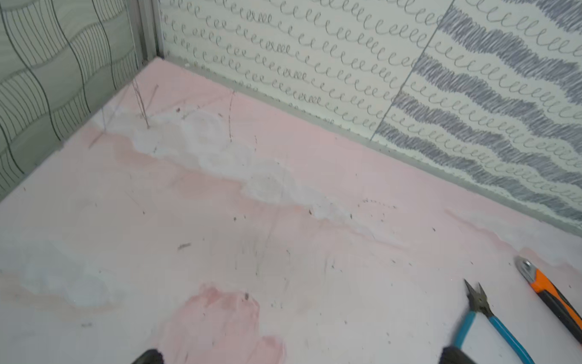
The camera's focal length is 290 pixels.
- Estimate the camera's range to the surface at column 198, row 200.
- 339 millimeters.
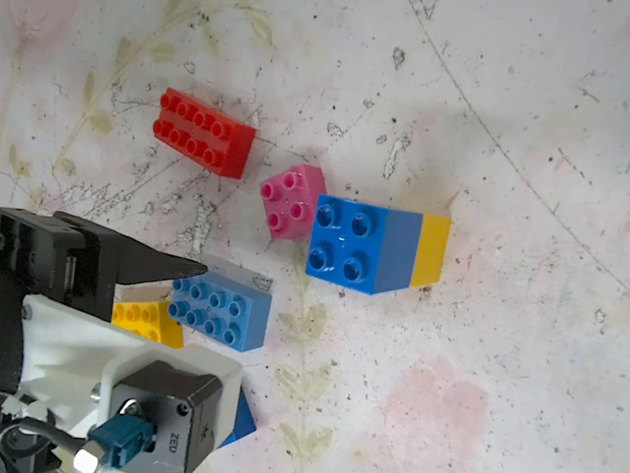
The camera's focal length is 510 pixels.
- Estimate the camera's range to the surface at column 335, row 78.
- 292 millimeters.
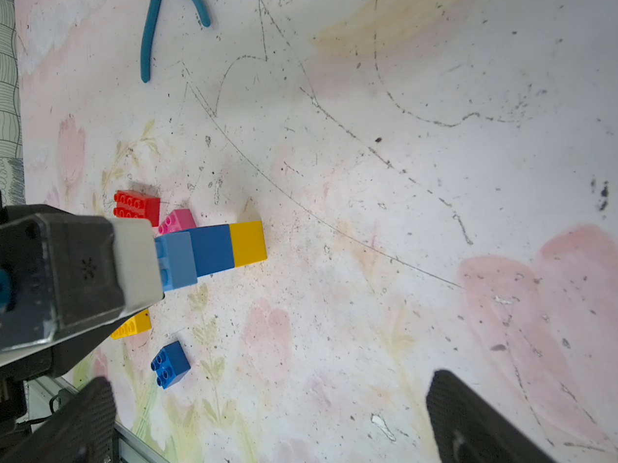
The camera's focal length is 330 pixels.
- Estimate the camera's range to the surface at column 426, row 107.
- 202 millimeters.
